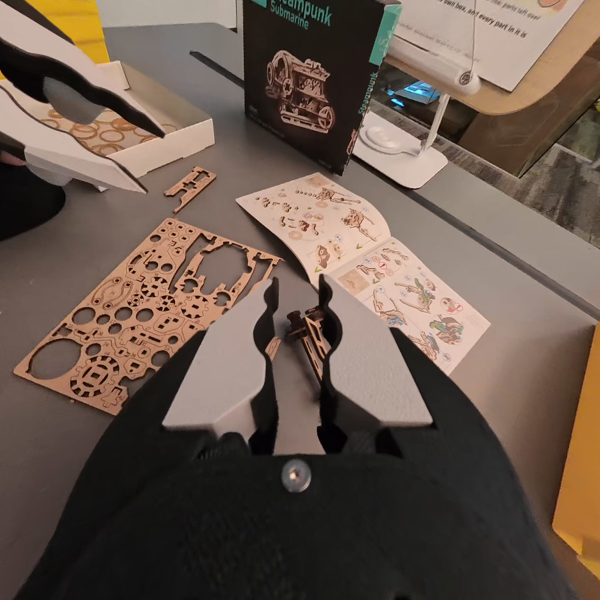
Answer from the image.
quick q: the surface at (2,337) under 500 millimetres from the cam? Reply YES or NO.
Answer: YES
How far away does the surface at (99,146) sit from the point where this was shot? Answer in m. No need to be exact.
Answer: 0.31 metres
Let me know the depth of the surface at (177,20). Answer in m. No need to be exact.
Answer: 2.26 metres
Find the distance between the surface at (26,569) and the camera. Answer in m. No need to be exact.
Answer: 0.13 metres
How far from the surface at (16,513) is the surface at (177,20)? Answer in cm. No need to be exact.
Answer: 350 centimetres
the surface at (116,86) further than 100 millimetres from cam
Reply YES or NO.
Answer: YES
